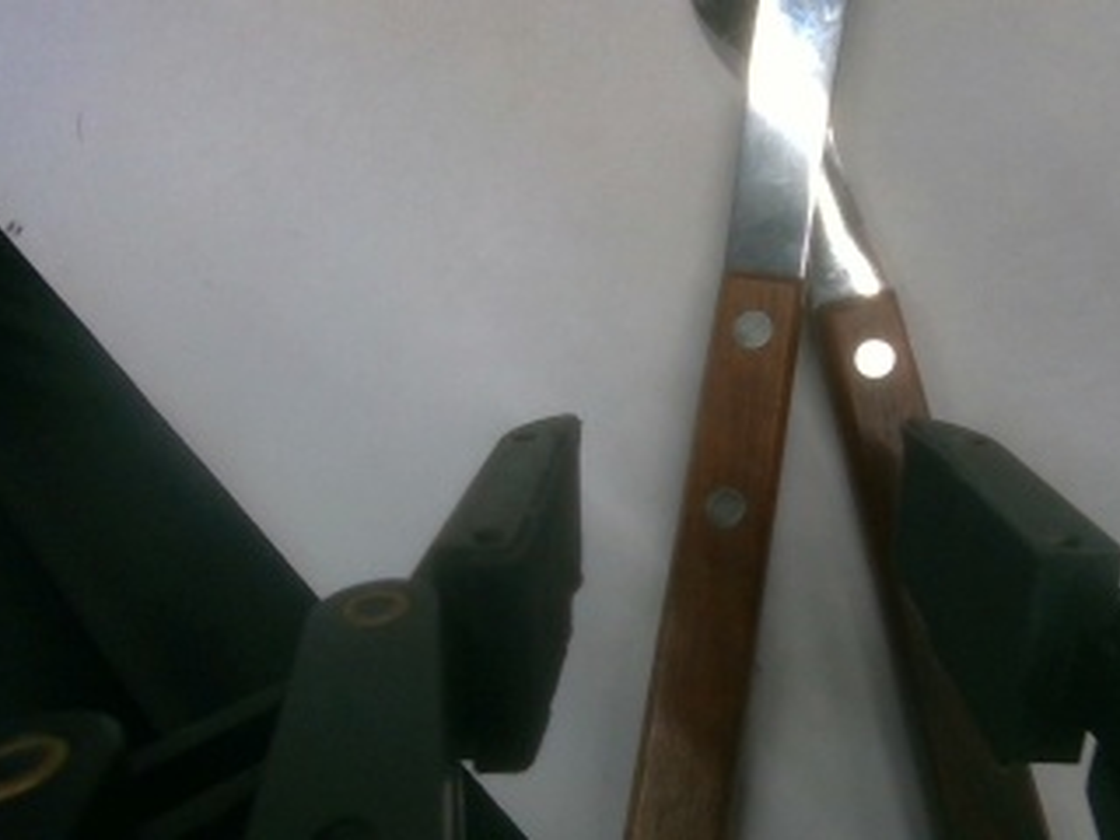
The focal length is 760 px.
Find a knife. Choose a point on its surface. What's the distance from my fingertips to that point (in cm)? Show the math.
Where the fingertips would meet: at (731, 465), depth ≈ 11.2 cm
Knife: at (726, 519), depth ≈ 11.6 cm
Ahead = object depth - fingertip depth = 11.6 - 11.2 = 0.4 cm
Right of the fingertips ≈ 0.0 cm
Down from the fingertips ≈ 0.9 cm
Straight-line distance = sqrt(ahead^2 + right^2 + down^2) = sqrt(0.4^2 + 0.0^2 + 0.9^2) = 1.0 cm
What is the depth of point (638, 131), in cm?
13.3
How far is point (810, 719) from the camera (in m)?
0.12
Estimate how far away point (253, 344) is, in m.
0.14
